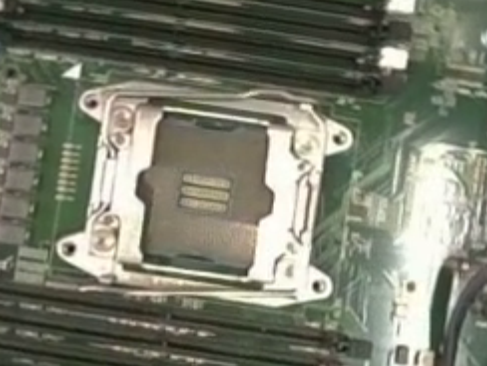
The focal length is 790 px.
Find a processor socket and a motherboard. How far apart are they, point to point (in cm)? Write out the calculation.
Processor socket: pixel (206, 177), depth ≈ 29.8 cm
Motherboard: pixel (122, 207), depth ≈ 29.4 cm
Gap in the image plane ≈ 3.3 cm
Depth gap = 29.8 - 29.4 = 0.4 cm
Total distance = √(gap in the image plane² + depth gap²) = √(3.3² + 0.4²) = 3.3 cm
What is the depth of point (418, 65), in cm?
30.1
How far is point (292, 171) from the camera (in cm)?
29.6
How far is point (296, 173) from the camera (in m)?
0.296
